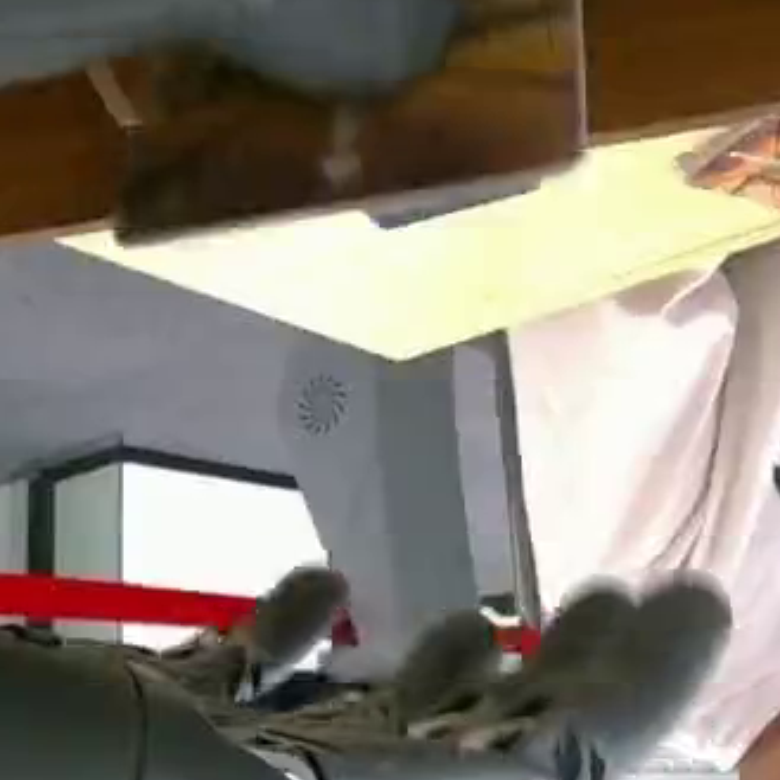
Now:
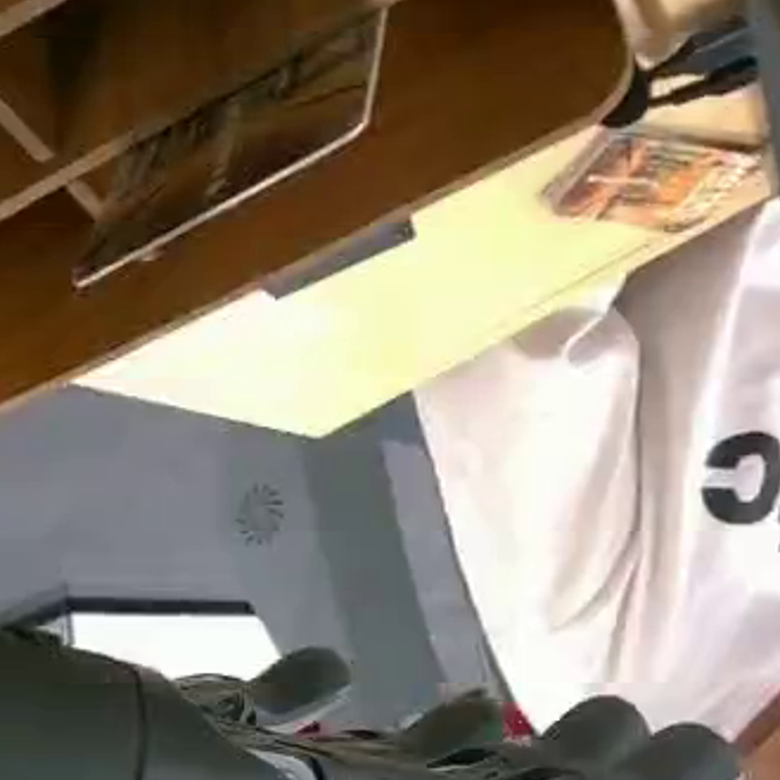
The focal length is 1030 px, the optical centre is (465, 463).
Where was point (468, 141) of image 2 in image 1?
moved
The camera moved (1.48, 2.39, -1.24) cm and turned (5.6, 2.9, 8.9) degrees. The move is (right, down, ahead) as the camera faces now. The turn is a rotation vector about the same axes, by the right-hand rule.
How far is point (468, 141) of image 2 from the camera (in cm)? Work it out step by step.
Same point in image 1: it moved, so can't triangulate
Depth by eye ≈ 18.0 cm
